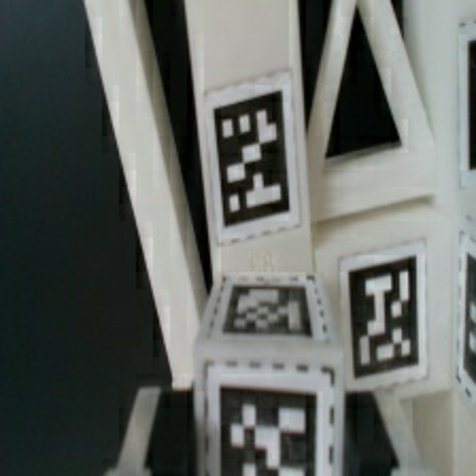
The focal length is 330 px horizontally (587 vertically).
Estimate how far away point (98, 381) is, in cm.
20.1
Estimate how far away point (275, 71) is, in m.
0.10
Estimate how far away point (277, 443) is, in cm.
6.8
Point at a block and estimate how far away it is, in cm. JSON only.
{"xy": [270, 379], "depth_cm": 6.7}
